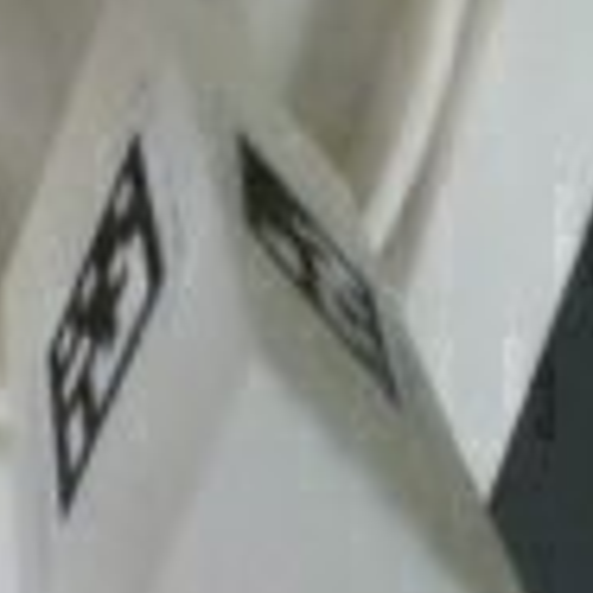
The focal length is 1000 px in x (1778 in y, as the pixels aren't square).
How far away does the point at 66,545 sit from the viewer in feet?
0.321

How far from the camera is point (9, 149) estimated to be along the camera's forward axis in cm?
15.2

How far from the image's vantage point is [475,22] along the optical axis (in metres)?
0.139

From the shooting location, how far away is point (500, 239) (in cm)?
14.2

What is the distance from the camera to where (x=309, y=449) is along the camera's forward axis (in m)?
0.079

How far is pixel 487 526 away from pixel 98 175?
5.0 centimetres

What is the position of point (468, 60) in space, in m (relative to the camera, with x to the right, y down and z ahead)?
(0.023, -0.018, 0.138)

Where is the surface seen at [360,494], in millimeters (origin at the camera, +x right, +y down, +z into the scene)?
(5, 9, 80)

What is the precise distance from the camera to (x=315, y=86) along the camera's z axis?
0.154 m

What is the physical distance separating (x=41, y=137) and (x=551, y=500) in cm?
9.7

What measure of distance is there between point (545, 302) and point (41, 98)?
76 mm

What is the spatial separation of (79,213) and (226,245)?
0.039 metres

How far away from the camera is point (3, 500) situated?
5.66 inches

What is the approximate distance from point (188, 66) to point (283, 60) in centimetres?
4.4

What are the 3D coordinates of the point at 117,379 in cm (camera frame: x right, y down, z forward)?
(-1.8, 0.5, 9.9)

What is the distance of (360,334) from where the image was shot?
0.342ft

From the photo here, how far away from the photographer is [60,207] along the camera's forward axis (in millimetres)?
126
